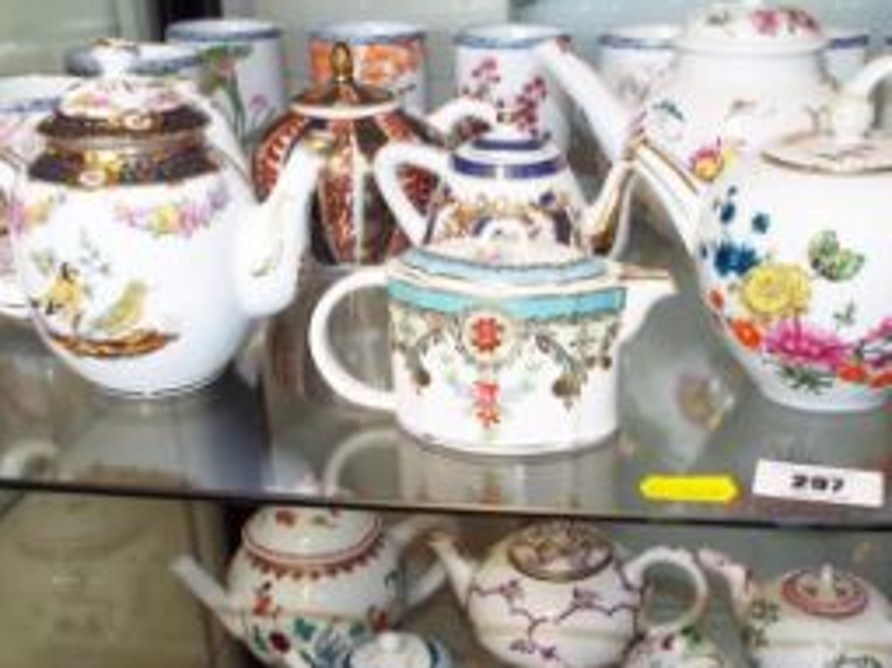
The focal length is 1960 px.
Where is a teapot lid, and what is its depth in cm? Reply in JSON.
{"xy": [505, 260], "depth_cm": 54.3}
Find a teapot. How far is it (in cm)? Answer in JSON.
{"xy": [851, 253], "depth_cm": 53.6}
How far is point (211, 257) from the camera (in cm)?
56.3
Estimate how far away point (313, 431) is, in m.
0.58
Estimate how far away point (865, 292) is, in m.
0.54
